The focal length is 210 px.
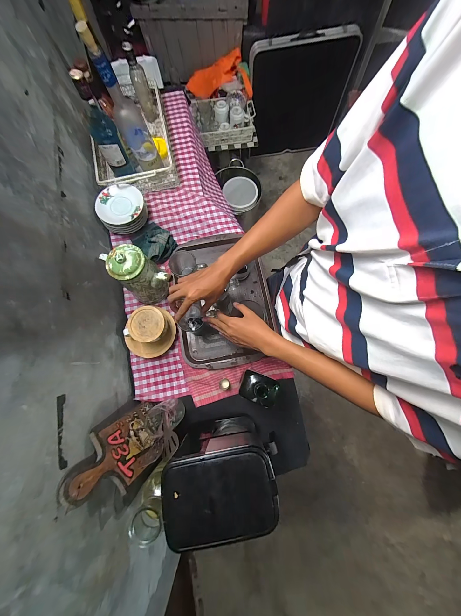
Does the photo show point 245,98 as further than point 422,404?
Yes

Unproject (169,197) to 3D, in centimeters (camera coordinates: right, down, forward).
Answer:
(-21.7, -39.6, 76.6)

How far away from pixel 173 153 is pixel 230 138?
0.599 meters

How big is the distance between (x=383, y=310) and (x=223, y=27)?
1.702 metres

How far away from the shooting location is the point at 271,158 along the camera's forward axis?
1.740m

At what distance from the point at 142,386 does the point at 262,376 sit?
15.44 inches

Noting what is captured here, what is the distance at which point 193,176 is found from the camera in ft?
2.570

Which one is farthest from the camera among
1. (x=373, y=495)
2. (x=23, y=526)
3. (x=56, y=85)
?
(x=373, y=495)

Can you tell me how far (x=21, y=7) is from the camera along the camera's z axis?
539 millimetres

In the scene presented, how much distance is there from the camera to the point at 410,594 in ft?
3.757

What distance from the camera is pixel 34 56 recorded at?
54.9 centimetres

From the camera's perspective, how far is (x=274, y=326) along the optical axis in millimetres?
646

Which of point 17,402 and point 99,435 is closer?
point 17,402

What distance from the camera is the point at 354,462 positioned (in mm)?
1204

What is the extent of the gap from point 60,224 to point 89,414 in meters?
0.450

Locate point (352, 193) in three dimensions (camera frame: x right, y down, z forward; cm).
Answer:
(14.7, -13.8, 25.8)

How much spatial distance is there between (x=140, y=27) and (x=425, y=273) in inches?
72.21

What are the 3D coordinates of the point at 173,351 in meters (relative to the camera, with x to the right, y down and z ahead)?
(-0.182, 0.136, 0.677)

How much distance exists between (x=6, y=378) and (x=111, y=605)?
0.501 m

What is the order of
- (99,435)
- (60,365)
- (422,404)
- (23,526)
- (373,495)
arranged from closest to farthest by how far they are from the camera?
1. (422,404)
2. (23,526)
3. (60,365)
4. (99,435)
5. (373,495)

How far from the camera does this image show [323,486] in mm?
1186

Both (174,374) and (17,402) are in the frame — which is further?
(174,374)

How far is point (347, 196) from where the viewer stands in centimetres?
26.9
